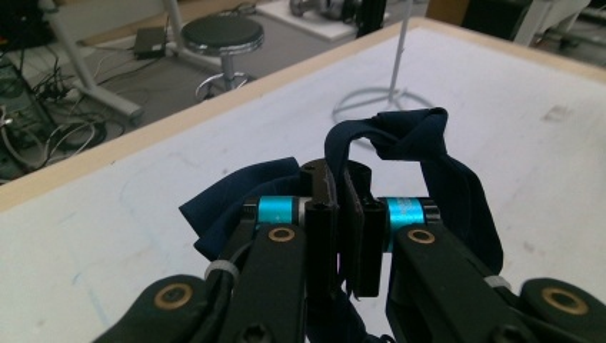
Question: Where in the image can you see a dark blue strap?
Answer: x=436, y=165

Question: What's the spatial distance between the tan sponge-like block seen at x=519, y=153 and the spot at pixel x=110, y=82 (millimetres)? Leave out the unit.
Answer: Not in frame

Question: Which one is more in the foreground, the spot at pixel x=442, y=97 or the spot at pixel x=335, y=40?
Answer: spot at pixel x=442, y=97

